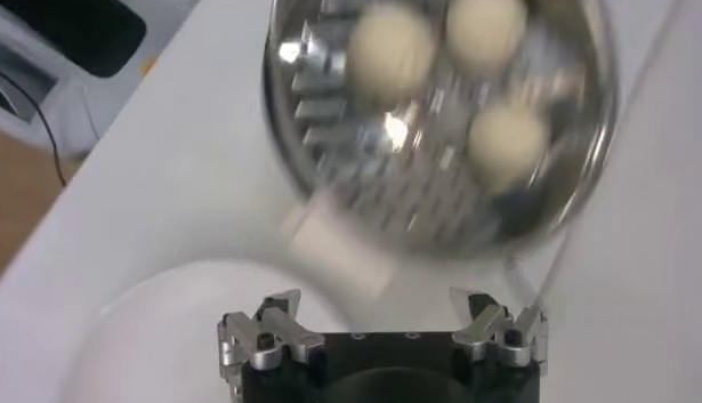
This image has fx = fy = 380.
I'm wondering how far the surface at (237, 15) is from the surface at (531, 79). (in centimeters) 33.8 cm.
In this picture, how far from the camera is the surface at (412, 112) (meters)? 0.348 m.
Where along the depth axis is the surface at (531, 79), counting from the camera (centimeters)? 35.3 cm.
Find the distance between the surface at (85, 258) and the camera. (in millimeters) 402 mm.
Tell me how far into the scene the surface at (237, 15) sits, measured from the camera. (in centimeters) 45.4 cm.
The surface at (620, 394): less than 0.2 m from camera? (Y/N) N.
